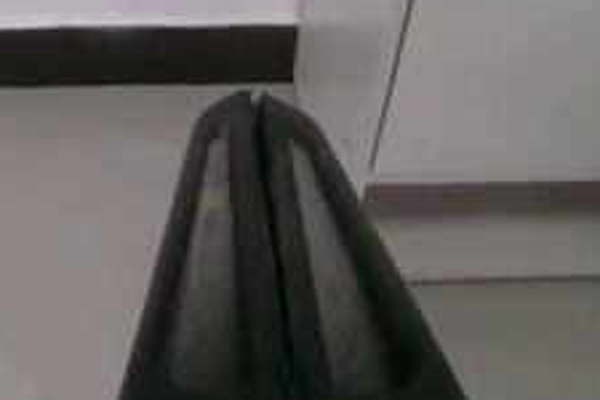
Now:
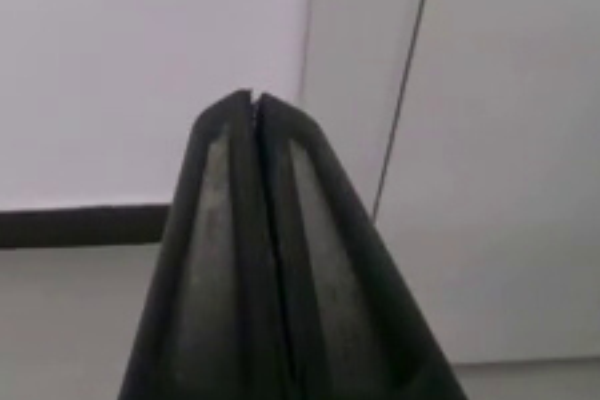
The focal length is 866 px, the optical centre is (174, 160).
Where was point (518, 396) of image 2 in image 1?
[584, 254]
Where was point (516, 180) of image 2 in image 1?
out of view
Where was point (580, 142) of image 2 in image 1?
out of view
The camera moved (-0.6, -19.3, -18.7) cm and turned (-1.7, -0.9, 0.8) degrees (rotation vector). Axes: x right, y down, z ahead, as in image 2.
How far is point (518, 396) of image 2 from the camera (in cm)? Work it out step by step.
In image 1: (584, 254)
Lens distortion: small
With the camera's turn undone = (584, 254) rotated by (1.7, 0.9, -0.8) degrees = (601, 223)
Parallax in y = 223 − 396 = -173 px
Pixels from centre = 223 − 160 = 63 px
Depth = (focal length × move down − pixels from centre × move ahead) / parallax = (866 × (-19.3) − 63 × (-18.7)) / (-173) = (-16713.8 − (-1178.1)) / (-173) = -15535.7 / (-173) = 89.8 cm
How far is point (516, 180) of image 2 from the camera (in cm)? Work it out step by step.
In image 1: out of view, so can't triangulate
Estimated depth ≈ 59.9 cm
